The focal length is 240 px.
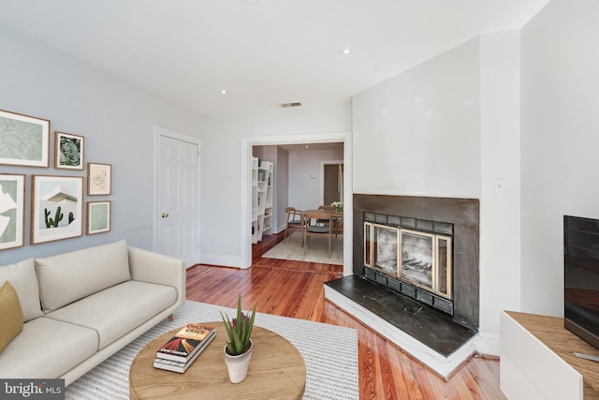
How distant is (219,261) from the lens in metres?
3.87

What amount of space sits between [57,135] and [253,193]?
306 cm

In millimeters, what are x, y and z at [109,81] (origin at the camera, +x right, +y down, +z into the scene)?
(-1935, -1213, 2467)

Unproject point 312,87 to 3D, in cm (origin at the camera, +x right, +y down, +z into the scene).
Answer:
(15, -131, 282)

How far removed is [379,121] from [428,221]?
1.21 metres

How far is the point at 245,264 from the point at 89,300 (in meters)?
2.07

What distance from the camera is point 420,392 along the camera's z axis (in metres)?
1.48

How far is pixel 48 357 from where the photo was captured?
1.27 meters

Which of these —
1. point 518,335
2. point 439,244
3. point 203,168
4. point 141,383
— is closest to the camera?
point 141,383

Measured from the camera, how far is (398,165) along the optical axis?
2471mm

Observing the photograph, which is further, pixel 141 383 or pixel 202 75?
pixel 202 75

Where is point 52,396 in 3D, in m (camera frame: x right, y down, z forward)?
(-1.30, 1.03, 1.27)

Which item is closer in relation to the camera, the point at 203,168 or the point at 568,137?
the point at 568,137

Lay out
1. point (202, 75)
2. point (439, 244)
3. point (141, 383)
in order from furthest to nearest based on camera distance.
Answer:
point (202, 75)
point (439, 244)
point (141, 383)

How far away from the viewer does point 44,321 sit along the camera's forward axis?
157cm

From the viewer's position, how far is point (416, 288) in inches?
90.0

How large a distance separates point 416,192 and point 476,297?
96 centimetres

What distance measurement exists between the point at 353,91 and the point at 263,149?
11.7ft

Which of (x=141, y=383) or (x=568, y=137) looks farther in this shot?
(x=568, y=137)

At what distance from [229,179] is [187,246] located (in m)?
1.20

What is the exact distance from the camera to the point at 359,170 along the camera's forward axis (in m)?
2.96

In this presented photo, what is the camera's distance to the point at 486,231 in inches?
72.2

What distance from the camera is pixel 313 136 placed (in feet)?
11.3
